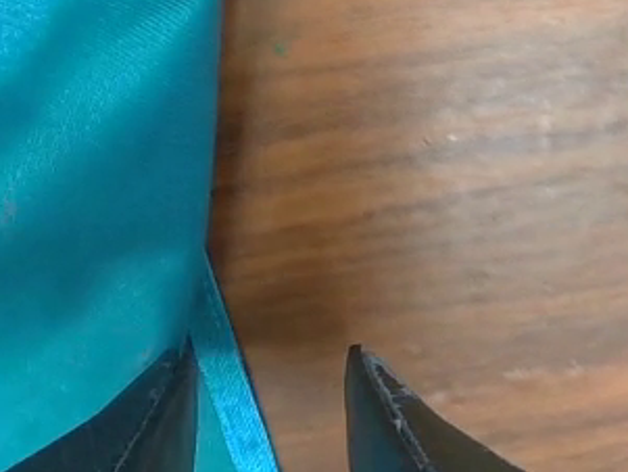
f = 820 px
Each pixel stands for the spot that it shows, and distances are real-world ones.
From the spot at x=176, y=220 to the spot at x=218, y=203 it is 0.011 m.
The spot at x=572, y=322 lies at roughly 0.160 m from the camera.
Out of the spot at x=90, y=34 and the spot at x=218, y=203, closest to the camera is the spot at x=90, y=34.
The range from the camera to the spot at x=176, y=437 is 0.116 m.
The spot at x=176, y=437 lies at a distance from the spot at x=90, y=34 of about 0.062 m.
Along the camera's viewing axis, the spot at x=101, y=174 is 0.132 m out.
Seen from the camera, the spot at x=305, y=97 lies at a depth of 0.140 m.
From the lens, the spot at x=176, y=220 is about 0.139 m away.
